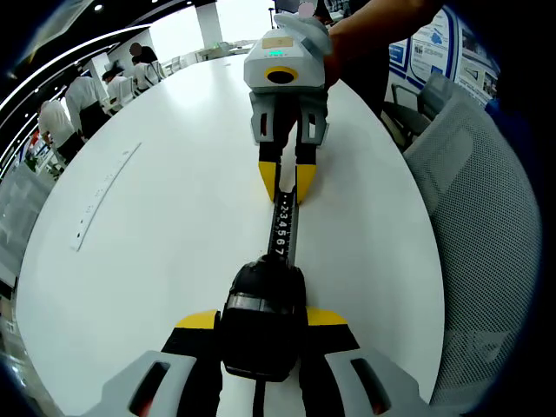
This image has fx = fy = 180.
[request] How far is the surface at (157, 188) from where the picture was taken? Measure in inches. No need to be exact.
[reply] 10 in
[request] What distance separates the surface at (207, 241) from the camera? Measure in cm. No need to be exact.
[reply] 20 cm
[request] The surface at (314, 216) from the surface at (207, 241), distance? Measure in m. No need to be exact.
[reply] 0.12 m
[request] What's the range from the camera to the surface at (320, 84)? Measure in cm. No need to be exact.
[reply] 13 cm
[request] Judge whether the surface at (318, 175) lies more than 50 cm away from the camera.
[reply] no
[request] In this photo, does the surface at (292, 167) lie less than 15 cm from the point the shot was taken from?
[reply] no
